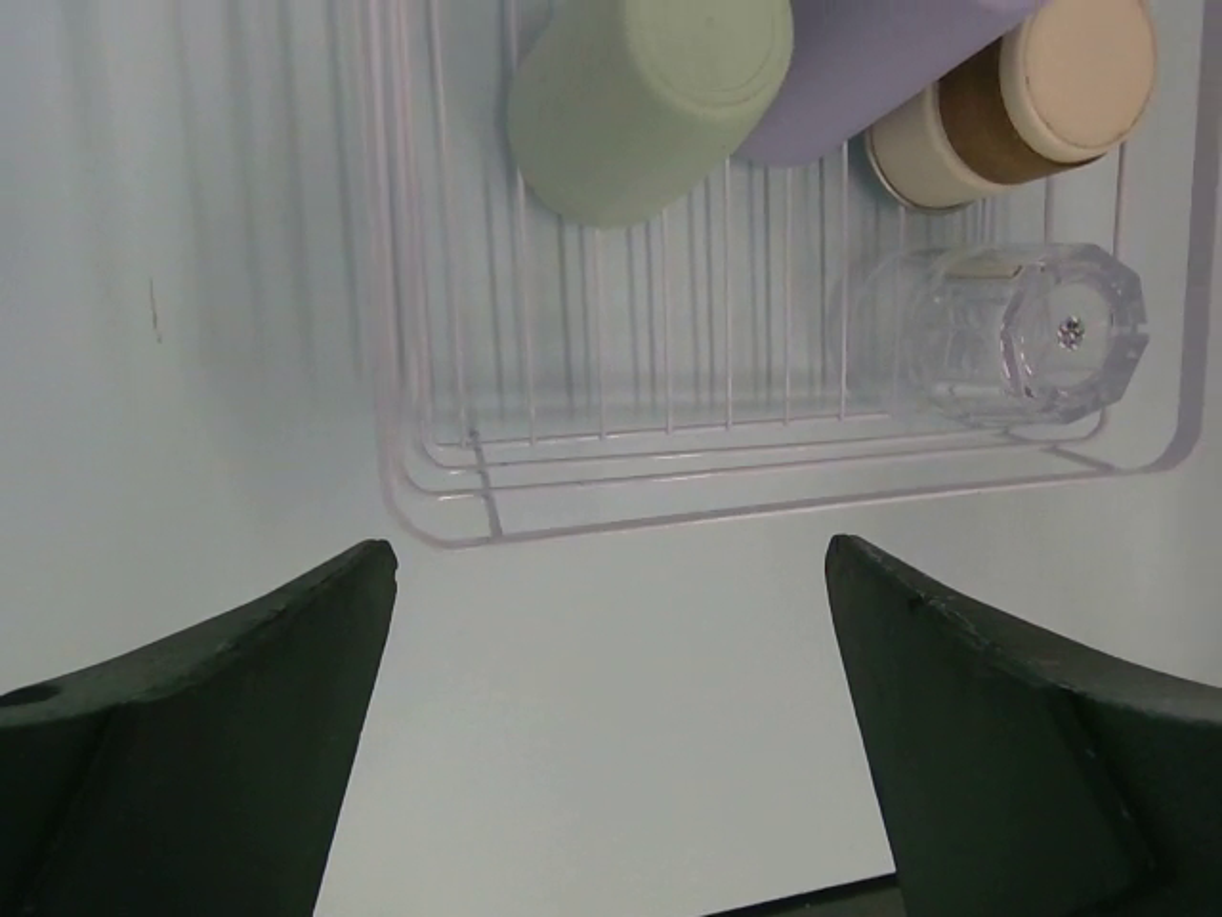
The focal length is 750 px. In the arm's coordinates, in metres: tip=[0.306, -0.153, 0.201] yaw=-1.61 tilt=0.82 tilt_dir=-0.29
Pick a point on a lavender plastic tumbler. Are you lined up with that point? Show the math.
Lavender plastic tumbler: pixel (867, 56)
Going straight down, the gripper lands at: (502, 463)
Offset right in the picture ≈ 0.104 m
Offset up in the picture ≈ 0.136 m
Picture right, in the arm's axes = (cos(yaw), sin(yaw)) = (cos(-1.61), sin(-1.61)) = (-0.039, -0.999)
Picture up, in the arm's axes = (-sin(yaw), cos(yaw)) = (0.999, -0.039)
Move = offset right * picture right + offset up * picture up = 0.104 * (-0.039, -0.999) + 0.136 * (0.999, -0.039) = (0.132, -0.109) m
Target = tip + move = (0.306, -0.153) + (0.132, -0.109) = (0.438, -0.262) m
Length of the move = sqrt(0.132^2 + (-0.109)^2) = 0.171 m
Lined up (within 0.02 m)? 0.171 >= 0.02, so no
